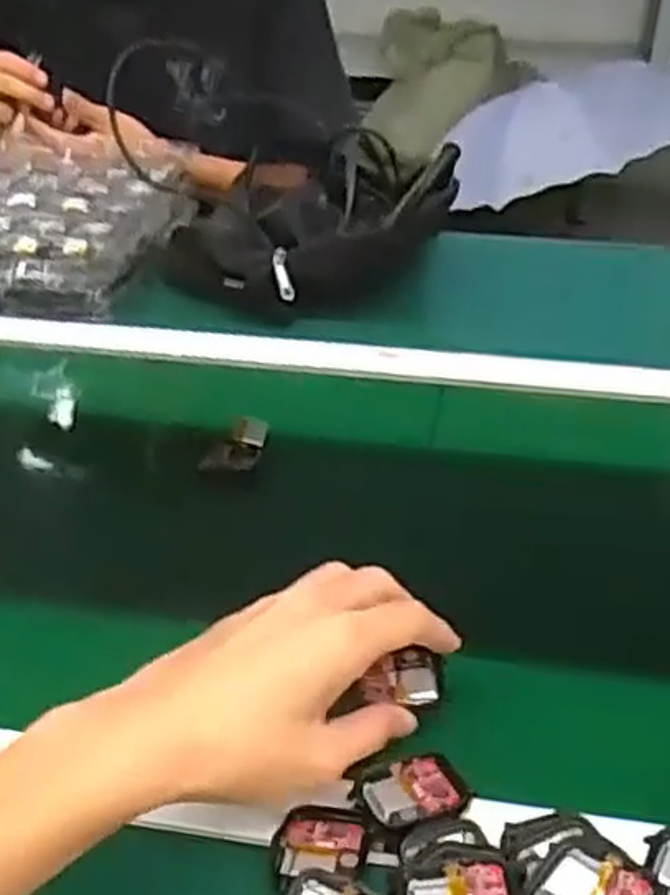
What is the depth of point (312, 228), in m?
0.844
